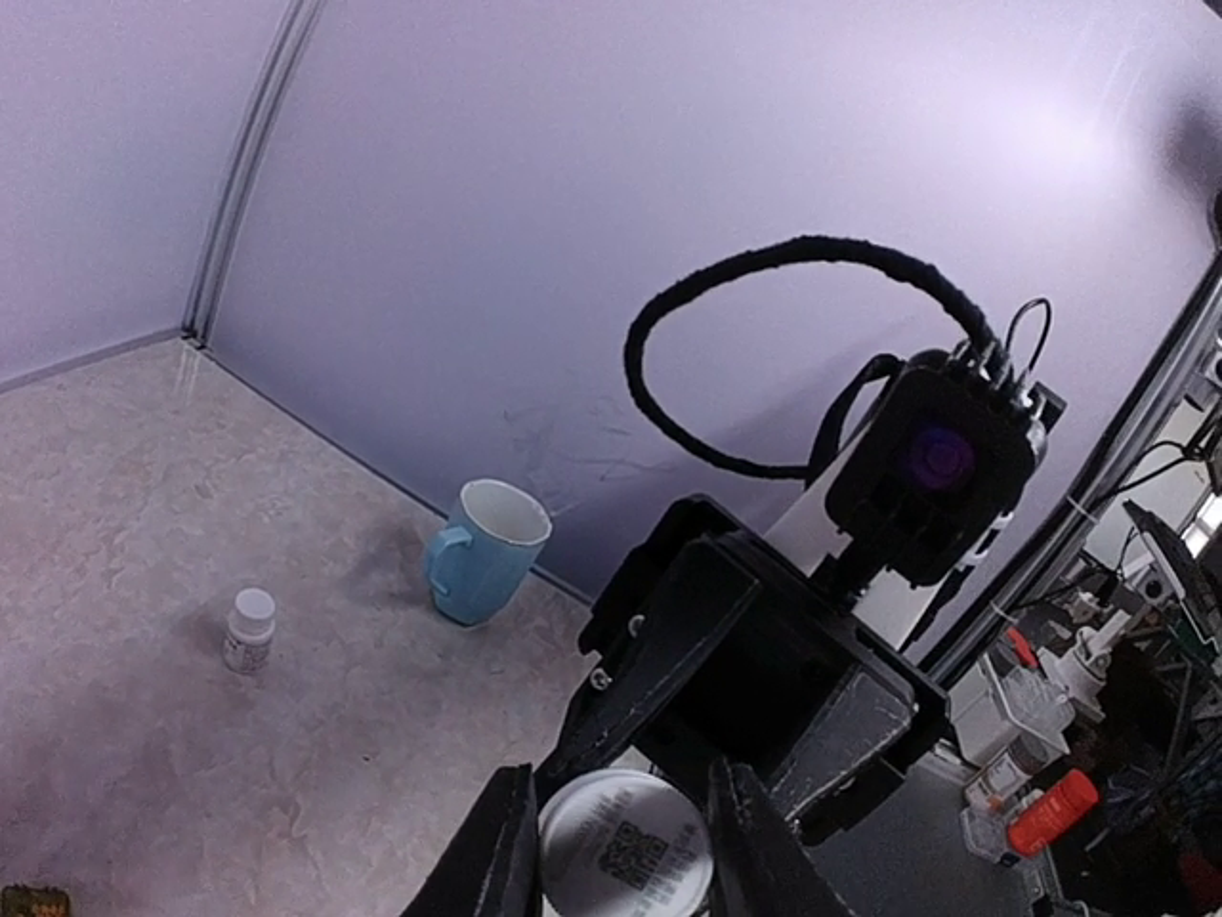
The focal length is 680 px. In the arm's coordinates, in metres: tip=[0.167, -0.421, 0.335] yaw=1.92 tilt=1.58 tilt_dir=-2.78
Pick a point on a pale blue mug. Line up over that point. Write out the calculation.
Pale blue mug: at (487, 554)
Spot straight below the gripper: (621, 793)
Error right in the picture ~ 0.006 m (as if seen from straight overhead; perspective puts the point's pixel left of the landing spot)
Error up in the picture ~ 0.379 m
Picture right, in the arm's axes = (cos(yaw), sin(yaw)) = (cos(1.92), sin(1.92)) = (-0.342, 0.940)
Picture up, in the arm's axes = (-sin(yaw), cos(yaw)) = (-0.940, -0.342)
Move = error right * picture right + error up * picture up = 0.006 * (-0.342, 0.940) + 0.379 * (-0.940, -0.342) = (-0.358, -0.124) m
Target = tip + move = (0.167, -0.421) + (-0.358, -0.124) = (-0.191, -0.545) m
Distance to move = sqrt((-0.358)**2 + (-0.124)**2) = 0.379 m
Lined up already (within 0.02 m)? 0.379 >= 0.02, so no
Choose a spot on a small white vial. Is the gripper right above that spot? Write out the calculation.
Small white vial: at (251, 627)
Spot straight below the gripper: (621, 793)
Error right in the picture ~ -0.131 m
Error up in the picture ~ 0.249 m
Picture right, in the arm's axes = (cos(yaw), sin(yaw)) = (cos(1.92), sin(1.92)) = (-0.342, 0.940)
Picture up, in the arm's axes = (-sin(yaw), cos(yaw)) = (-0.940, -0.342)
Move = error right * picture right + error up * picture up = -0.131 * (-0.342, 0.940) + 0.249 * (-0.940, -0.342) = (-0.189, -0.208) m
Target = tip + move = (0.167, -0.421) + (-0.189, -0.208) = (-0.022, -0.629) m
Distance to move = sqrt((-0.189)**2 + (-0.208)**2) = 0.281 m
Lined up (within 0.02 m)? 0.281 >= 0.02, so no
